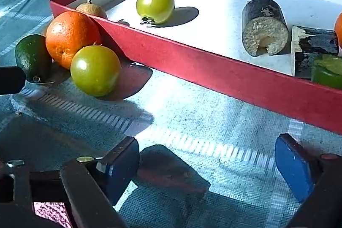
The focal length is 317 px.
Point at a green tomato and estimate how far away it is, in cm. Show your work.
Pixel: (154, 4)
Edge pixels: (136, 4), (174, 4)
Size in the image = 174 - 136 = 38 px
Real size: about 3.4 cm
Distance from the camera = focal length * real size / size in the image = 317 * 3.4 / 38 = 28.4 cm
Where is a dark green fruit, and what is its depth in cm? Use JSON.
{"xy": [32, 56], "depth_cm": 21.2}
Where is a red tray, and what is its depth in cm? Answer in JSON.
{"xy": [253, 81], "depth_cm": 17.9}
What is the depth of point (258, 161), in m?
0.16
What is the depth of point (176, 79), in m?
0.22
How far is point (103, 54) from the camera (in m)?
0.20
